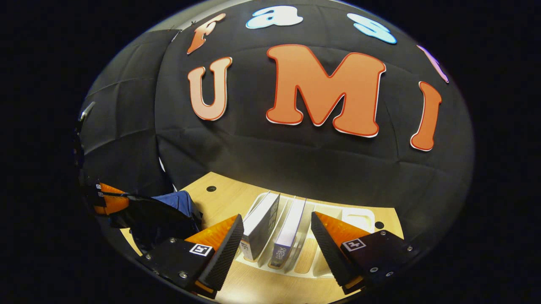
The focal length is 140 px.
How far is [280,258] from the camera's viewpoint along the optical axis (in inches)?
8.54

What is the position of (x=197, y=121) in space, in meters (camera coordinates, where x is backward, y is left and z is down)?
(-0.541, 0.315, -0.223)

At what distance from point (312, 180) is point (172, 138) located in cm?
75.7

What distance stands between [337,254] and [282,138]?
403 millimetres

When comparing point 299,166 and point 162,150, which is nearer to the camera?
point 299,166

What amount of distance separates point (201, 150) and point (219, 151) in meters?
0.13

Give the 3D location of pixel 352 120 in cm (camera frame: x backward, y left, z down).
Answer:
(-29.9, -22.1, -13.2)

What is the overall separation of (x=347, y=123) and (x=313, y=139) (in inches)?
4.47

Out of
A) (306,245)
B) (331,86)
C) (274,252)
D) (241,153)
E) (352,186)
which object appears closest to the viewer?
(274,252)

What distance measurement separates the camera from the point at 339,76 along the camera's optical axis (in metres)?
0.24

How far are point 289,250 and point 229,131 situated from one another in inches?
18.72

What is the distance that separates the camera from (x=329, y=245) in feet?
0.26

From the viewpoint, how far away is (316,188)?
52.2 cm

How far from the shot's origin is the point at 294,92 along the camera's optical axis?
1.053 feet

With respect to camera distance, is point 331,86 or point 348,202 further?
point 348,202

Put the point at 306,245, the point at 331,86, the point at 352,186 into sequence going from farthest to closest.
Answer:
1. the point at 352,186
2. the point at 306,245
3. the point at 331,86

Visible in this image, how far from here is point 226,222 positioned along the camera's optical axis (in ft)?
0.40

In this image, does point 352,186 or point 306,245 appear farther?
point 352,186

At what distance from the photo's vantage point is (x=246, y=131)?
1.550ft

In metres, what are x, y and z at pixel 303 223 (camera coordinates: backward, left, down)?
(-0.358, -0.103, 0.190)

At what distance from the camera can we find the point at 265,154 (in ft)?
1.66

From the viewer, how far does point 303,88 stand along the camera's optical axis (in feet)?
0.99

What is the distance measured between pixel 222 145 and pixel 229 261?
550mm
